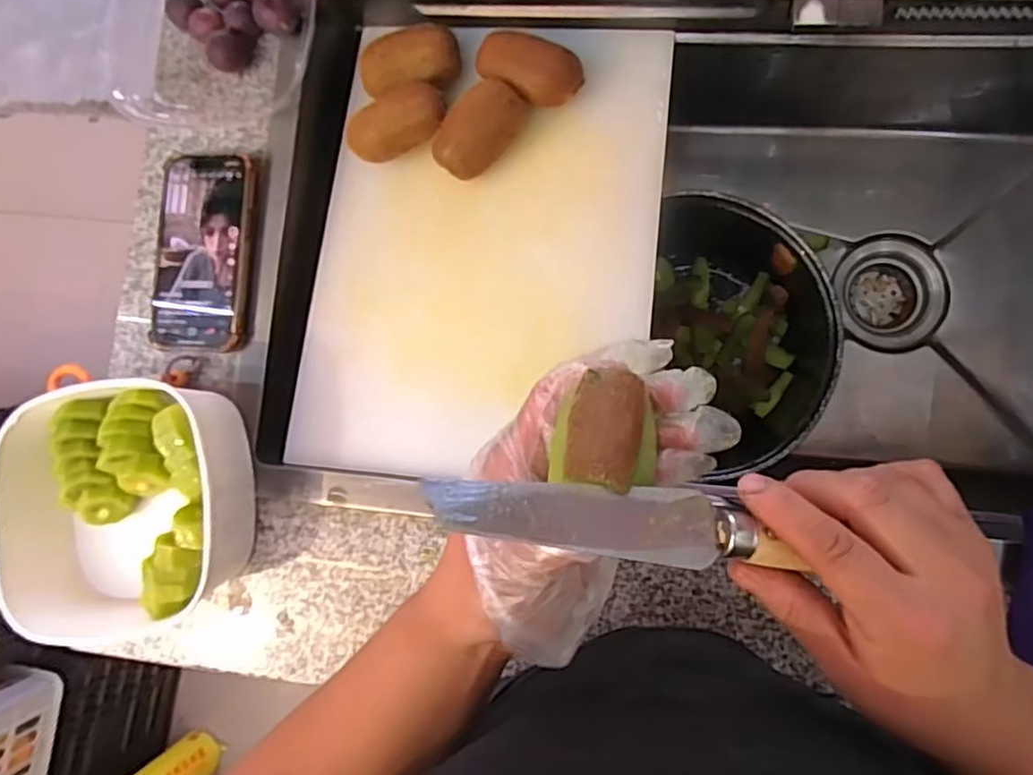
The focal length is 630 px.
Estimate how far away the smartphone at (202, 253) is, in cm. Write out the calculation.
Opposite edges: (211, 154), (195, 350)
Real span parallel to the image plane: about 15.5 cm
Span in pixels = sqrt((211 - 195)^2 + (350 - 154)^2) = 197 px
Distance = focal length * real span / span in pixels = 630 * 15.5 / 197 = 49.6 cm
